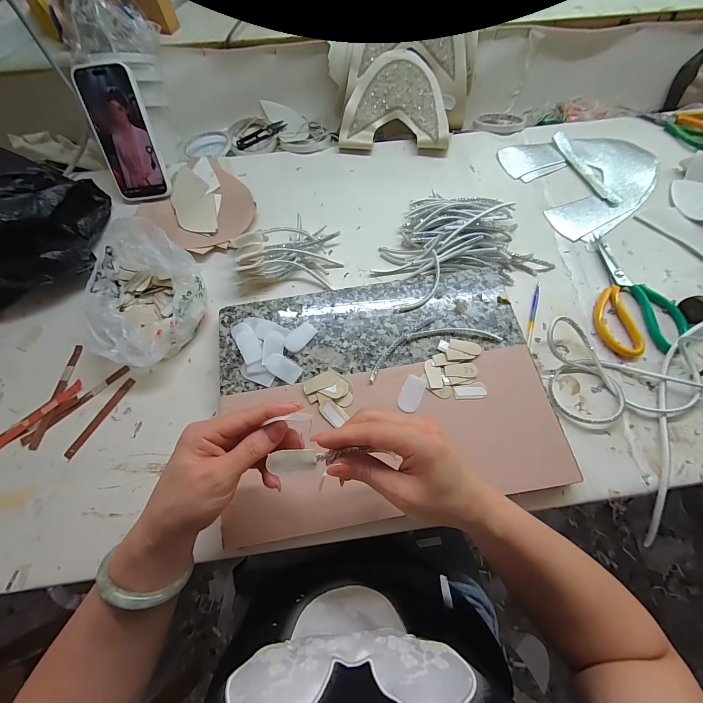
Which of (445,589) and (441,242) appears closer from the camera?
(445,589)

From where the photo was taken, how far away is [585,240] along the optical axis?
0.47 meters

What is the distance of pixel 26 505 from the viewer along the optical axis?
1.144 ft

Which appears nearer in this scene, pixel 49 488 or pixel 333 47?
pixel 49 488

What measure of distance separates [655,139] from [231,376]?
0.81 m

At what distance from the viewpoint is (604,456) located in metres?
0.36

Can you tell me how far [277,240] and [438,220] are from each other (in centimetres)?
24.5

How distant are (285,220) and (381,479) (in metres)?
0.42

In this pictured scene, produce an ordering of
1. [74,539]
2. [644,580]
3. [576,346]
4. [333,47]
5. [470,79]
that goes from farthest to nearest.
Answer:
[644,580]
[470,79]
[333,47]
[576,346]
[74,539]

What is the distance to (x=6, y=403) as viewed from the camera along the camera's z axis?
0.40m

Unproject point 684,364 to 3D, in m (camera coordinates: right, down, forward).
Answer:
(0.423, 0.017, 0.396)

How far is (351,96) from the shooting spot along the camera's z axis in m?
0.52

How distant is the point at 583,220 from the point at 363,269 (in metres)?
0.35

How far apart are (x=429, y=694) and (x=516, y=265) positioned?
0.47 meters

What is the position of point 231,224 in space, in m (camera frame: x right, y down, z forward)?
(-0.185, -0.194, 0.479)

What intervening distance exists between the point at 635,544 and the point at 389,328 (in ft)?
3.76

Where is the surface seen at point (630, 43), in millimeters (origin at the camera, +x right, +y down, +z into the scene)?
(502, -555, 563)

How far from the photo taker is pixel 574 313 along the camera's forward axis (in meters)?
0.43

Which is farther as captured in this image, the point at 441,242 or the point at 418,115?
the point at 418,115

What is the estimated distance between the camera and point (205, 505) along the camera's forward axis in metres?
0.23

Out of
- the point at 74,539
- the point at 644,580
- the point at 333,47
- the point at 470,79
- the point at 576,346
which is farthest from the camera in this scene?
the point at 644,580

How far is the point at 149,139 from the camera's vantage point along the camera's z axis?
0.47m

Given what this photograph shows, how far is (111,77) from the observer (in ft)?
1.43
